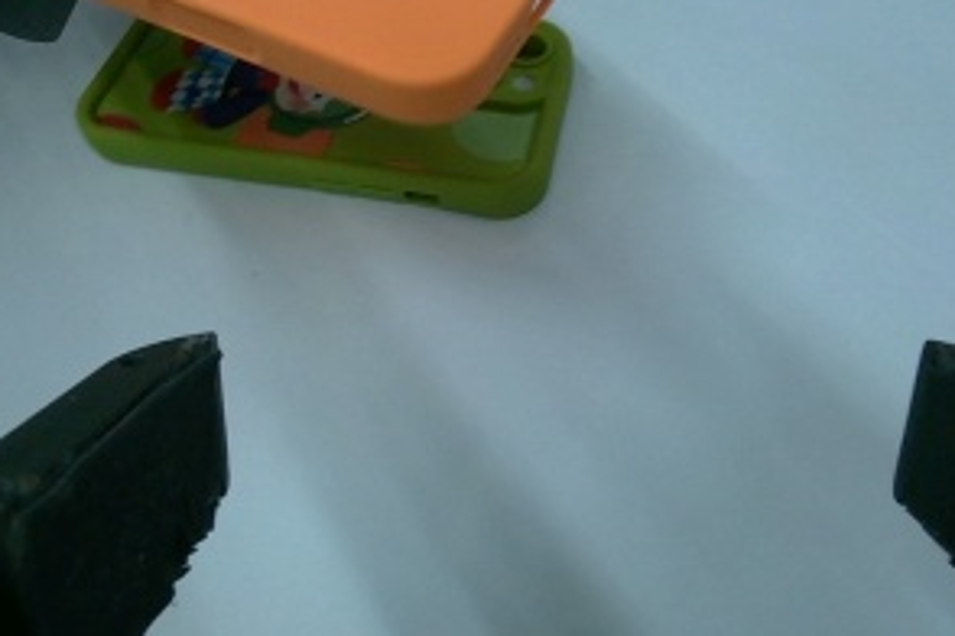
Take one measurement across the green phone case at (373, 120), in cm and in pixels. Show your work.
Actual span ~ 15.2 cm
Opposite edges: (79, 120), (563, 120)
Apparent span = 563 - 79 = 484 px
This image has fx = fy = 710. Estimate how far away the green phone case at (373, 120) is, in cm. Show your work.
Distance from the camera = focal length * actual span / apparent span = 710 * 15.2 / 484 = 22.3 cm
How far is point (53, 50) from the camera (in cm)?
26.1
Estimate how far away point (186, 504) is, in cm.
7.6
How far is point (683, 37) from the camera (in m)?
0.246
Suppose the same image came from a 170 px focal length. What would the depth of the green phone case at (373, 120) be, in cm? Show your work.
Distance from the camera = focal length * actual span / apparent span = 170 * 15.2 / 484 = 5.3 cm
